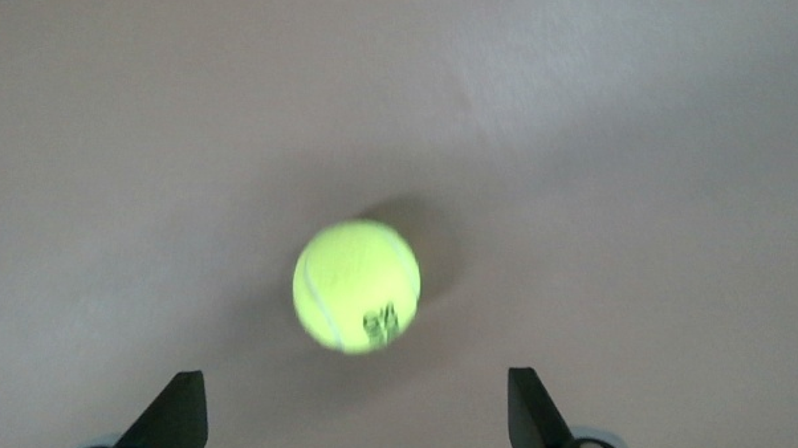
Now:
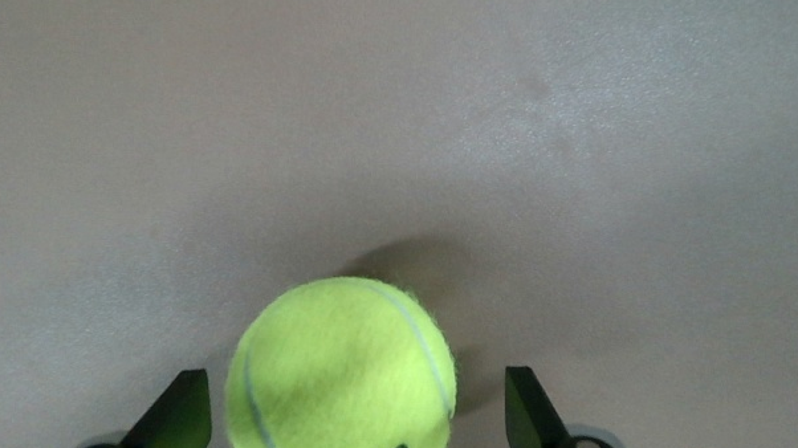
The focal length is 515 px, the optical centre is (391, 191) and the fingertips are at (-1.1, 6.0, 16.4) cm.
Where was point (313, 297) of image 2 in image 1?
[338, 234]
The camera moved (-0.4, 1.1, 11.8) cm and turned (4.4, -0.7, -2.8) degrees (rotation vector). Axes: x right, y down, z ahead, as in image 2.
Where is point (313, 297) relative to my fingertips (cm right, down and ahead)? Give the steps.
Match in image 1: (338, 234)
Lens distortion: small
Without the rotation = (338, 234) rotated by (-4.4, 0.7, 2.8) degrees = (341, 272)
Shift in x = 341 − 313 = 28 px
Pixels from centre = 341 − 391 = -50 px
Depth = (focal length × move right − pixels from centre × move ahead) ÷ shift = (515 × (-0.4) − (-50) × 11.8) ÷ 28 = (-206 − (-590)) ÷ 28 = 384 ÷ 28 = 13.7 cm
Right of the camera = (x − centre x) × depth ÷ focal length = (313 − 391) × 13.7 ÷ 515 = -2.1 cm
Down from the camera = (y − centre y) × depth ÷ focal length = (297 − 191) × 13.7 ÷ 515 = 2.8 cm
Offset = (right, down, depth) − fingertips = (-2.1, 2.8, 13.7) − (-1.1, 6.0, 16.4) = (-1.0, -3.2, -2.7) cm
Between the fingers? no
